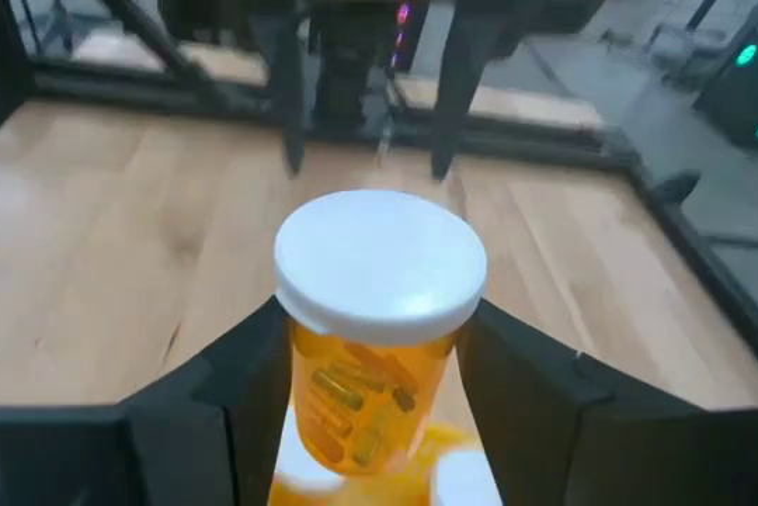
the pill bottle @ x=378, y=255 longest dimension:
7 centimetres
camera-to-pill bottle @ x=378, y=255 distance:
10 centimetres
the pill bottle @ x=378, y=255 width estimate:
3 centimetres
